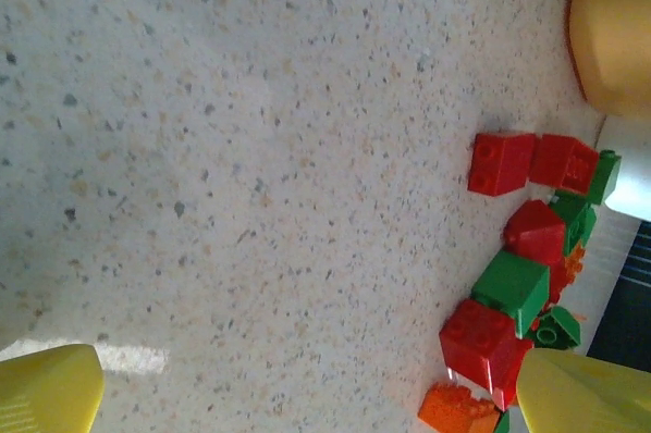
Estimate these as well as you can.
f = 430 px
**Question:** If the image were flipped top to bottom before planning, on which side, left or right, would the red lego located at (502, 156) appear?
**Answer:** right

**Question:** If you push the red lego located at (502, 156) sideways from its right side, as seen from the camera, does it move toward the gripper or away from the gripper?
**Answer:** toward the gripper

